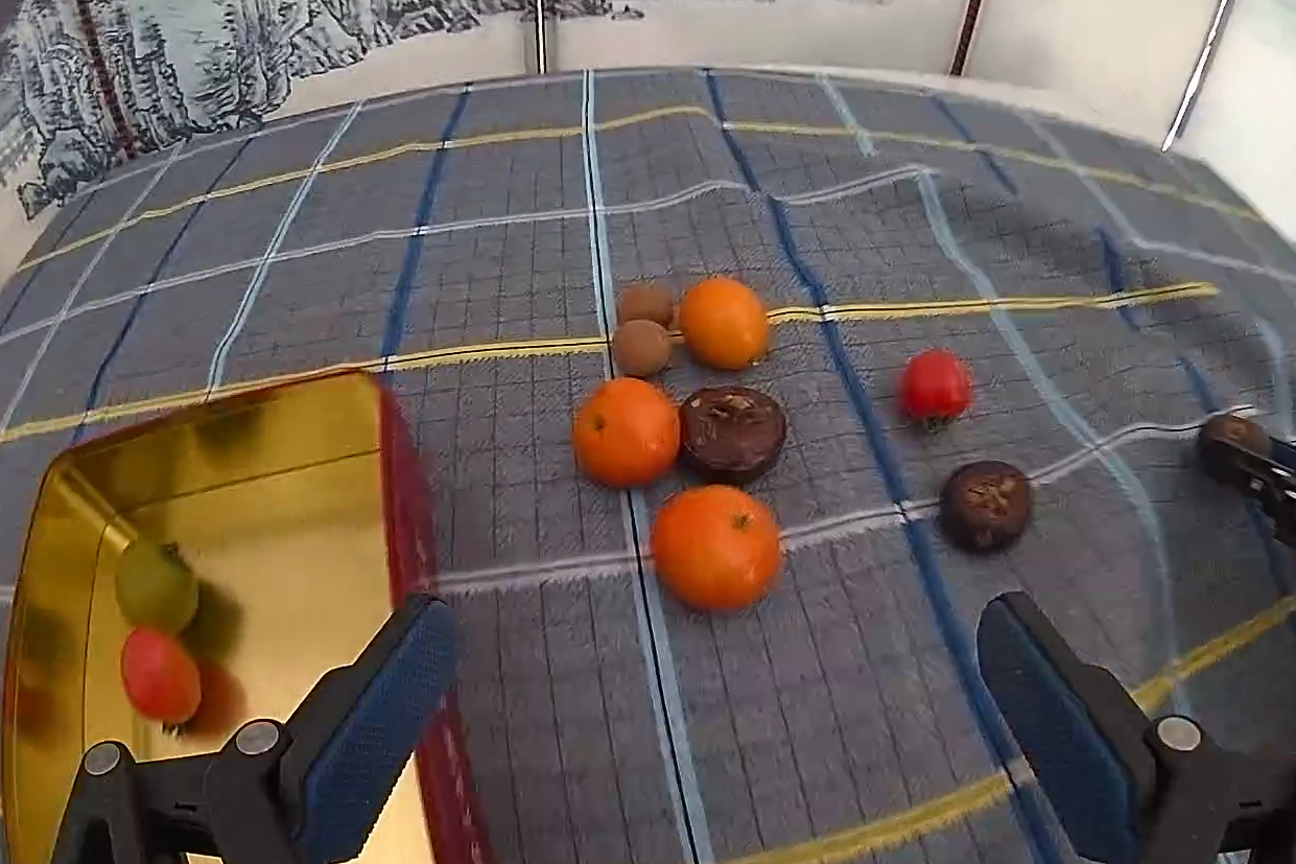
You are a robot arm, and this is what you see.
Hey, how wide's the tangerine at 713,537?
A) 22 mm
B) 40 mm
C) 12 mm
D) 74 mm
B) 40 mm
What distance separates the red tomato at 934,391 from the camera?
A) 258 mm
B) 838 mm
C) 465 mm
A) 258 mm
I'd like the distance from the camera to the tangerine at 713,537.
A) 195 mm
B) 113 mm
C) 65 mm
A) 195 mm
